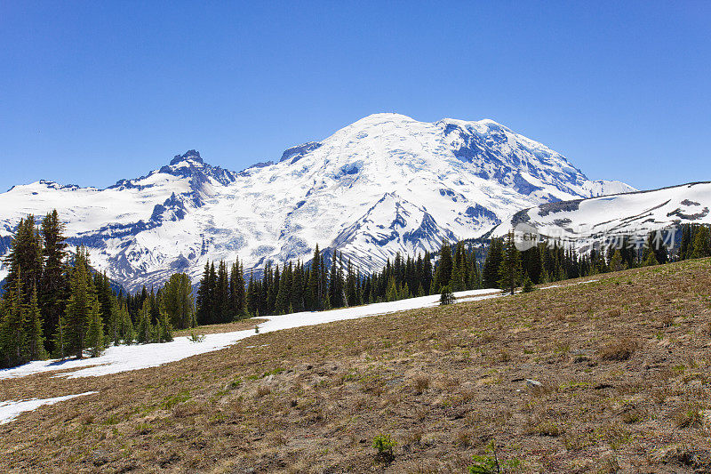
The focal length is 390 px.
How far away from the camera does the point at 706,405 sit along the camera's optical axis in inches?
332

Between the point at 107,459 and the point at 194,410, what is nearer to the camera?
the point at 107,459

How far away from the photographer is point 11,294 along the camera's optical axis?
39.9m

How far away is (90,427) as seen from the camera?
51.2ft

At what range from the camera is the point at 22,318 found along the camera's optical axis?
125 ft

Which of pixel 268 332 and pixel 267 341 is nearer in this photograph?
pixel 267 341

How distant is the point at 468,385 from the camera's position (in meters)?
13.1

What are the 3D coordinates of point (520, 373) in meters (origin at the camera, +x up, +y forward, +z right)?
(-4.62, 13.29, 5.56)

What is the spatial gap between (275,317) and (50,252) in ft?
121

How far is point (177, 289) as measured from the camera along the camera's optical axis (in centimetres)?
7881

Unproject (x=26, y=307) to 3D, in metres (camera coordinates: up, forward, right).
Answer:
(-7.31, 41.03, -34.30)

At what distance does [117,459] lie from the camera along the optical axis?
12.2 metres

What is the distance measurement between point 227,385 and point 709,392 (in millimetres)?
17629

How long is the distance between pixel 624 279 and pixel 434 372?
1039 inches

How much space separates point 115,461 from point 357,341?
600 inches

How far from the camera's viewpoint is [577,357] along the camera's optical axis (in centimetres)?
1370

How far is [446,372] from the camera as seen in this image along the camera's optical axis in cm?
1504

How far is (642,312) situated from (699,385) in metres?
10.0

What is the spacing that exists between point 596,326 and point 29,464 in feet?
71.8

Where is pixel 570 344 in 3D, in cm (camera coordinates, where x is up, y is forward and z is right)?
(-421, 1541, 839)

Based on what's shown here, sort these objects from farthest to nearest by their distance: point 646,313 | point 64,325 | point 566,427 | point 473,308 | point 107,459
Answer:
point 64,325 > point 473,308 > point 646,313 > point 107,459 > point 566,427

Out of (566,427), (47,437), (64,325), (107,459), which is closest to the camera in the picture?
(566,427)

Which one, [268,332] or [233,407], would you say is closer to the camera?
[233,407]
